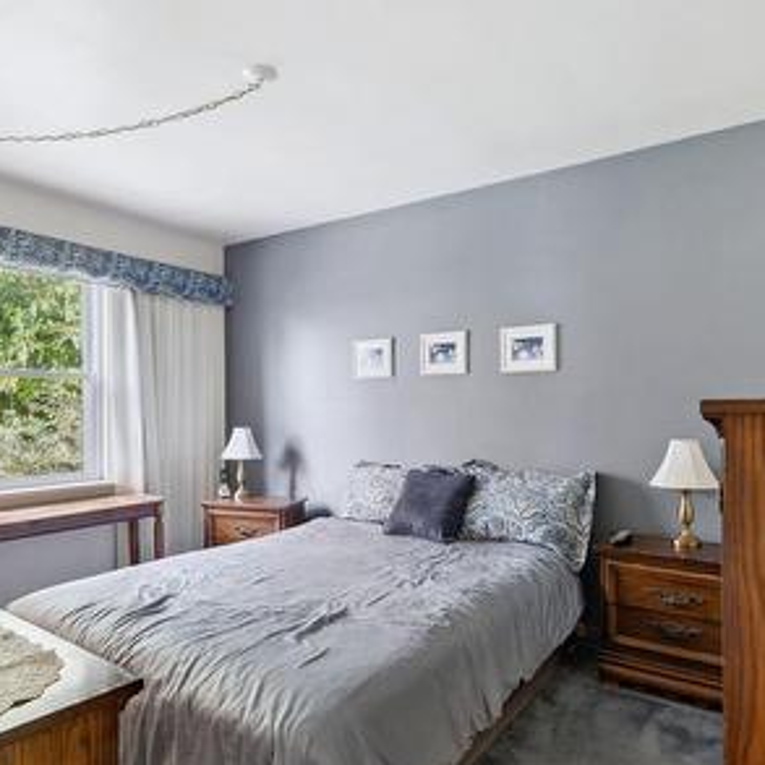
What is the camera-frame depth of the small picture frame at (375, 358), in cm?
397.9
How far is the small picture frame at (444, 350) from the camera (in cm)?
367.6
